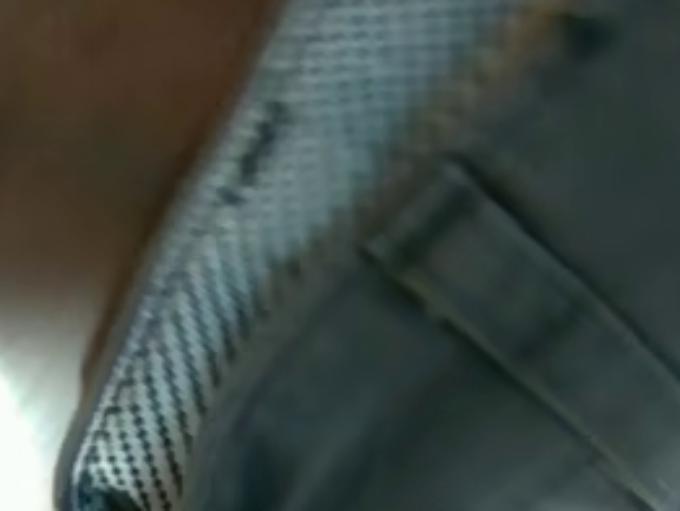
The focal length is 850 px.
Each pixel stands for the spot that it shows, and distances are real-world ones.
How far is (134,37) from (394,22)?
0.071ft

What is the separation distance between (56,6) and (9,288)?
2.7 centimetres

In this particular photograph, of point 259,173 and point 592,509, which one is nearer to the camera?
point 259,173

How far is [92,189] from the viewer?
0.245 feet

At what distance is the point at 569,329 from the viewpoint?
0.299 feet

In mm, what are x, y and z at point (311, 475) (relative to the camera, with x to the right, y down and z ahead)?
(-3, 24, 91)

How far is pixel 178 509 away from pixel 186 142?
4.0cm

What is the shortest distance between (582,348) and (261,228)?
0.038 m

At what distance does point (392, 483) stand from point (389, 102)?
0.043 metres

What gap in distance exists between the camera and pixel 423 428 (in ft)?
0.304

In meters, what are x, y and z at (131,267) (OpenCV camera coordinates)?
(-0.019, 0.001, 0.077)

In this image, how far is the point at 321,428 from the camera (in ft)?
0.292

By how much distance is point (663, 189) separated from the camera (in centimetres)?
8.7

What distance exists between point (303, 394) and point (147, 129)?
3.2 cm

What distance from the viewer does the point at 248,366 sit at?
3.28 inches

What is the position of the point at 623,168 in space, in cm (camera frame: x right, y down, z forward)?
(2.6, -0.8, 8.5)

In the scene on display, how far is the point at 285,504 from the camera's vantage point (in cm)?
9.2

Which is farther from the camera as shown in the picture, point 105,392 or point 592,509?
point 592,509

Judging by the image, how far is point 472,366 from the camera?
0.298ft

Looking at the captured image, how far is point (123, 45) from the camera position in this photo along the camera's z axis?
0.231 feet
